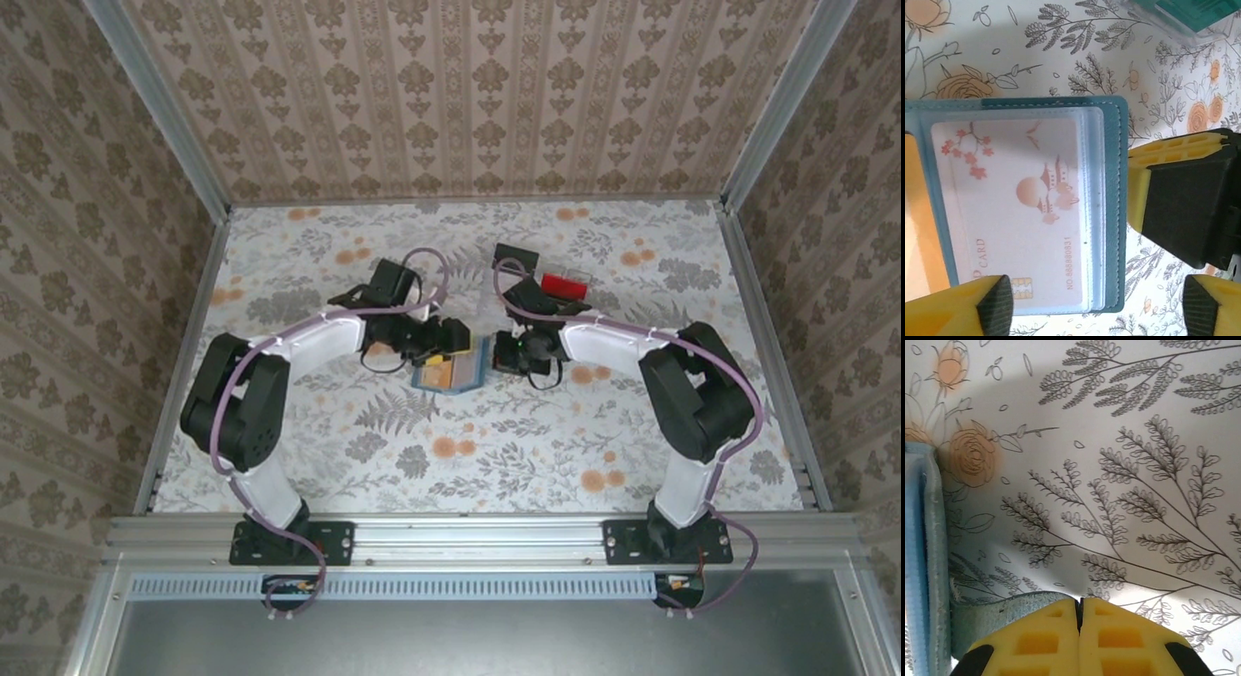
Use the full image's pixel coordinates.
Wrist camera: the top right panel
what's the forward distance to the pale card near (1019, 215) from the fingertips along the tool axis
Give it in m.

around 0.036 metres

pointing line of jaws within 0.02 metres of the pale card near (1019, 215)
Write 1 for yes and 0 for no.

0

